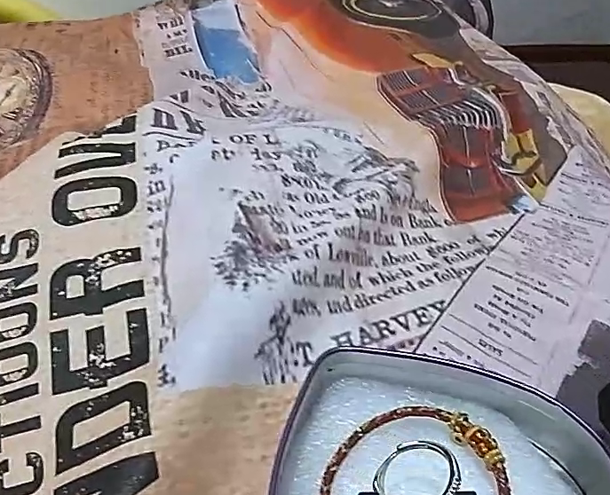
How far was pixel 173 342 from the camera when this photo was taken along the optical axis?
0.609ft

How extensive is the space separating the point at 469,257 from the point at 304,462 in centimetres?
13.0

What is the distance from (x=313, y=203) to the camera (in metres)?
0.25

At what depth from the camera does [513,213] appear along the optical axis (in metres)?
0.27

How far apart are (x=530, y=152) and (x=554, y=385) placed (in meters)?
0.20

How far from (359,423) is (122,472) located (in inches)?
2.93

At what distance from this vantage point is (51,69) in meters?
0.42

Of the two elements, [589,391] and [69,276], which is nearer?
[589,391]

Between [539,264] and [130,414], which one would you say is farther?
[539,264]

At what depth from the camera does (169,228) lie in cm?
23.1

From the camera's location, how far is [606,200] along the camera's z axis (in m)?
0.27

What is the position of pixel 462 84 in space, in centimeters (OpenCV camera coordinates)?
(12.0, -13.7, 42.1)

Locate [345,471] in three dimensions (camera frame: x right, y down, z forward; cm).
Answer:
(1.0, 6.3, 14.4)

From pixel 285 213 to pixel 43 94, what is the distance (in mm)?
302

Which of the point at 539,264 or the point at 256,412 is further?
the point at 539,264

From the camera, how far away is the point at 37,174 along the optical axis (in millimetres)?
248

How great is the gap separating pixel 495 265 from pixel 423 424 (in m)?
0.10

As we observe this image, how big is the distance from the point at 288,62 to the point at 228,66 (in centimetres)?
7.1

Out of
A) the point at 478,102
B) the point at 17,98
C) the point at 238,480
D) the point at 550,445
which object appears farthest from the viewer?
the point at 17,98

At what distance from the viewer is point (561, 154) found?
12.54 inches

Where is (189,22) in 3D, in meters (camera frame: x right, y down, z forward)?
(-0.141, -0.262, 0.585)

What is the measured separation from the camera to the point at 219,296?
0.20 metres

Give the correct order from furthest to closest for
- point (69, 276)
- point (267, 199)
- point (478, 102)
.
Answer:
point (478, 102), point (267, 199), point (69, 276)
